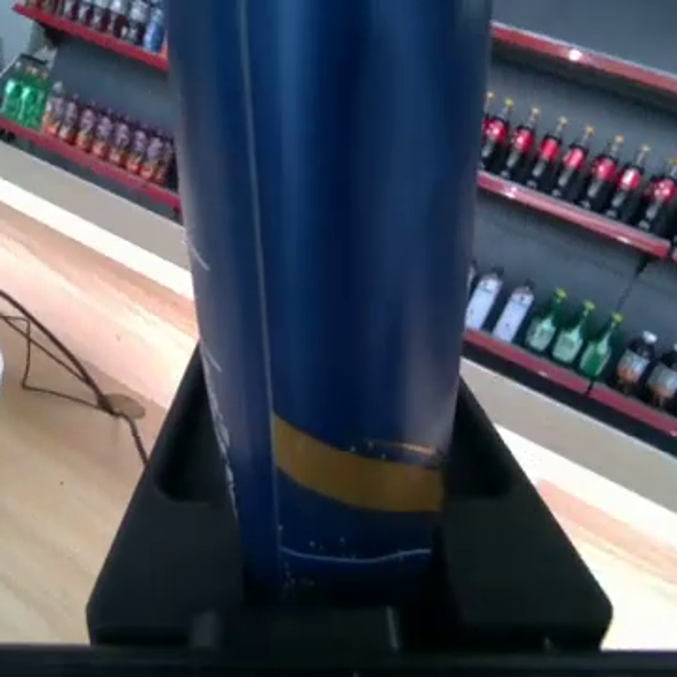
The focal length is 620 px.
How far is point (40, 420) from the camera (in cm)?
49.5
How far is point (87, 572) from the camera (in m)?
0.373
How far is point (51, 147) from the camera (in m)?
1.935
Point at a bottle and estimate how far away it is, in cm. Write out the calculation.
Pixel: (623, 204)
Endpoints: (616, 219), (649, 147)
Size in pixels = √((649 - 616)² + (219 - 147)²) = 79 px
True size ≈ 20.6 cm
Depth = focal length × true size / size in pixels = 620 × 20.6 / 79 = 161.7 cm
